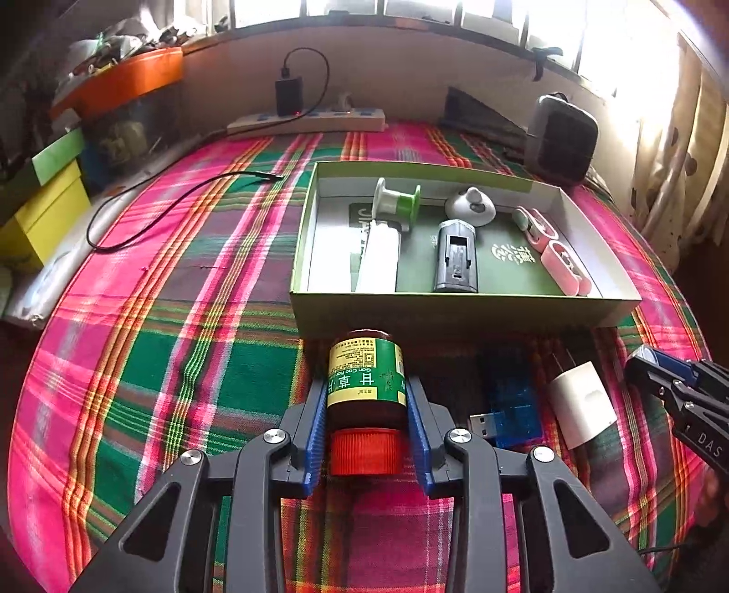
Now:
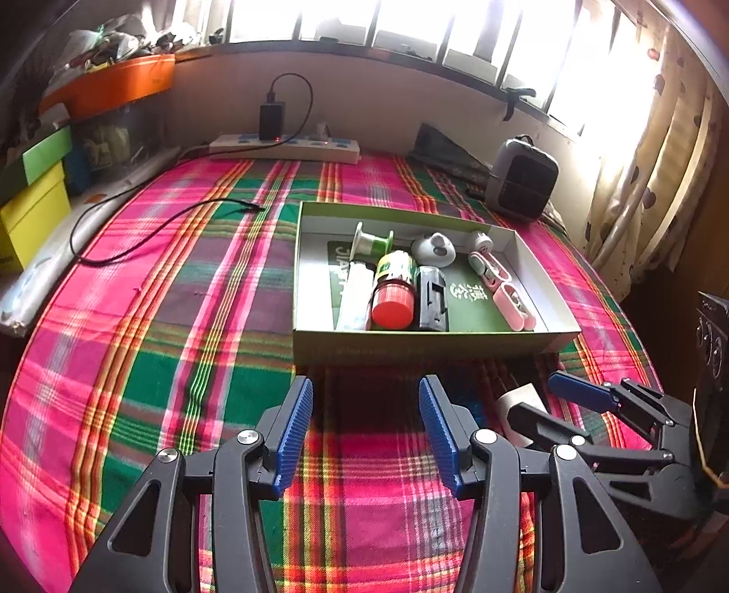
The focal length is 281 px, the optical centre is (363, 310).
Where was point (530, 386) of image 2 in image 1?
[589, 365]
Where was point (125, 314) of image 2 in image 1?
[130, 295]
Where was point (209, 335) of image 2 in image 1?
[211, 309]
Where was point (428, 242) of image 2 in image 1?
[464, 198]
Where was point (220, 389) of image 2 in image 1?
[216, 368]
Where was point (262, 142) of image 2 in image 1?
[281, 117]
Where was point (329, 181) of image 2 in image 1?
[353, 148]
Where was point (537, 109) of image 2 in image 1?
[567, 69]
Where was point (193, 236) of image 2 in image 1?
[206, 212]
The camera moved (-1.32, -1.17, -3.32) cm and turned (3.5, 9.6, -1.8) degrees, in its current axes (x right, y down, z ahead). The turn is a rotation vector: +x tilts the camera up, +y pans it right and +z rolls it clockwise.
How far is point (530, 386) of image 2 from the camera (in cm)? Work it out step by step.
Match in image 1: (589, 365)
Lens distortion: too large to triangulate
Depth by eye ~ 16.8 cm
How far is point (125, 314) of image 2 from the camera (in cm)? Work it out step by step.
Match in image 1: (130, 295)
Lens distortion: too large to triangulate
Depth by eye ~ 16.0 cm
